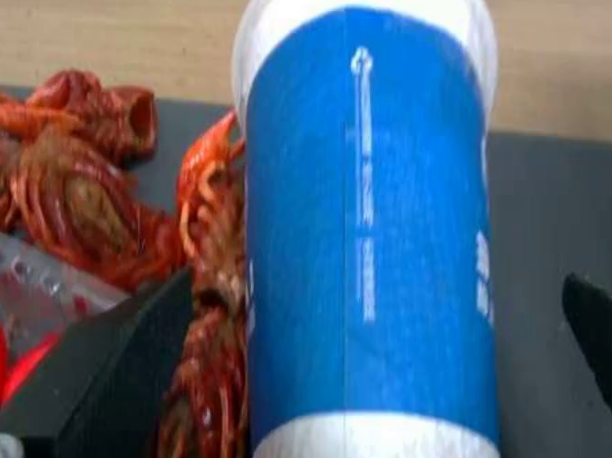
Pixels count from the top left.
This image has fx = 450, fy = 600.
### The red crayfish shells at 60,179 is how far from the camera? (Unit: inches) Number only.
6.8

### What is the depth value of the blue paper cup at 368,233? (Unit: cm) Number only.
9.8

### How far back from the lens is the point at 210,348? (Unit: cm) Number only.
13.2

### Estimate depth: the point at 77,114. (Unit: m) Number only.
0.202

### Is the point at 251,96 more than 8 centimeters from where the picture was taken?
Yes.

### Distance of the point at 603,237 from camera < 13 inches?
Yes.

